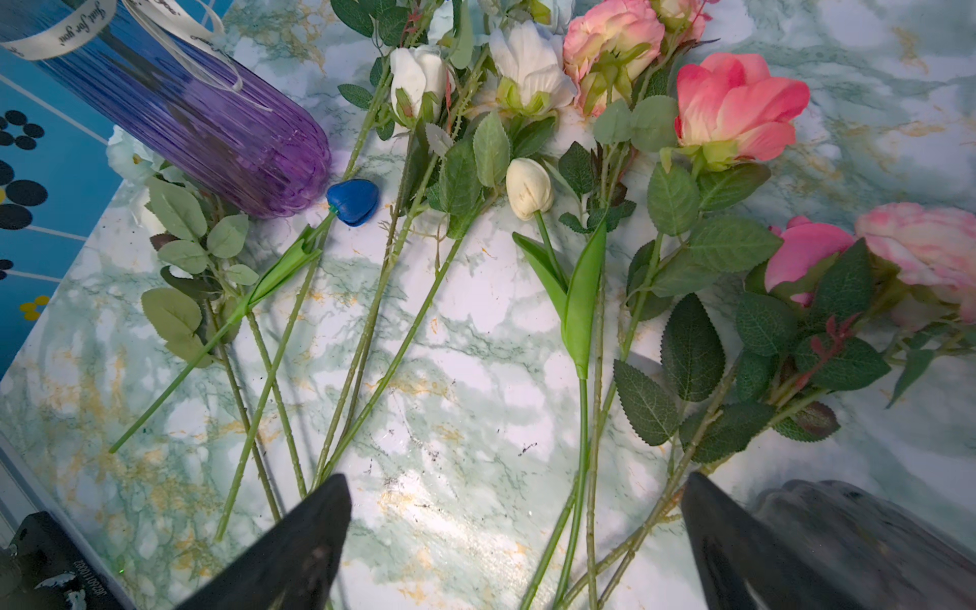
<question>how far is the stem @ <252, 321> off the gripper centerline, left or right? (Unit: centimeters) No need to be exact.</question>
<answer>22 centimeters left</answer>
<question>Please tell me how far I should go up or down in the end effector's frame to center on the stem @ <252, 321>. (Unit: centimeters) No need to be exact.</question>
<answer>6 centimeters down</answer>
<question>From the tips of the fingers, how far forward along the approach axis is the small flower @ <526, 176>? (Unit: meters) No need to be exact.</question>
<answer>Roughly 0.21 meters</answer>
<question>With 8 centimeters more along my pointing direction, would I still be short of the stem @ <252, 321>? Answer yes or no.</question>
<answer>Yes</answer>
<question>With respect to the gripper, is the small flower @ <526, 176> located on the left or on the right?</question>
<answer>Right</answer>
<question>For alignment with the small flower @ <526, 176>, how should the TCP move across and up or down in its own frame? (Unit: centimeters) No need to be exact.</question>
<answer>1 centimeter right, then 5 centimeters up</answer>
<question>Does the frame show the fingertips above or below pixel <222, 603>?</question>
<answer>Above</answer>
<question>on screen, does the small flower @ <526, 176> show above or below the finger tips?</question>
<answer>Above</answer>
